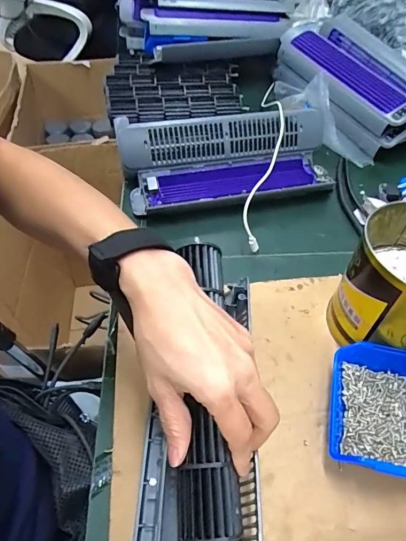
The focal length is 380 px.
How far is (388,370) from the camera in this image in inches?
13.92

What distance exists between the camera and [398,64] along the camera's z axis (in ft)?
1.971

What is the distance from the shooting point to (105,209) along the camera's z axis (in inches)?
11.98

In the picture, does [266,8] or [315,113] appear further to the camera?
[266,8]

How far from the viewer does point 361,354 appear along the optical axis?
35.3cm

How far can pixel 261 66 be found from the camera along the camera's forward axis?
0.733 m

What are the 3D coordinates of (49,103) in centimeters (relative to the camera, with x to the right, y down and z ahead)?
(-49.2, -53.2, 129.5)

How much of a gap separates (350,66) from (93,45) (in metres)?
0.966

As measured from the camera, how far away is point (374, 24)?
27.43 inches

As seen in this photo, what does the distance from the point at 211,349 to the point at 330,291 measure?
245mm

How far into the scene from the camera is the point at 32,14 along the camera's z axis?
119.4 centimetres

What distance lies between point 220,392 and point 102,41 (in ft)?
4.397

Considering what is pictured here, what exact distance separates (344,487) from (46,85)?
4.472ft

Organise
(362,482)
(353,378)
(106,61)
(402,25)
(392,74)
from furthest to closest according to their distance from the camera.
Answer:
(106,61) → (402,25) → (392,74) → (353,378) → (362,482)

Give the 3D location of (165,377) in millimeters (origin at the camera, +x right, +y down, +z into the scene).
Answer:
(-24, 70, 243)

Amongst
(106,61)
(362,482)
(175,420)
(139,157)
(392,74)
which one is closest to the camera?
(175,420)

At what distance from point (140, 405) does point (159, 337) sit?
0.453 feet

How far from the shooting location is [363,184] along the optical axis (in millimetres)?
559

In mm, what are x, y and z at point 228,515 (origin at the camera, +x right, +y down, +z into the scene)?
(17, 162, 241)

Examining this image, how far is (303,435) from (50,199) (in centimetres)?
29.3

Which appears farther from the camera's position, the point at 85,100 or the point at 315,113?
the point at 85,100

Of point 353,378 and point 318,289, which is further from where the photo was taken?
point 318,289

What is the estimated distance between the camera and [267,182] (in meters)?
0.531
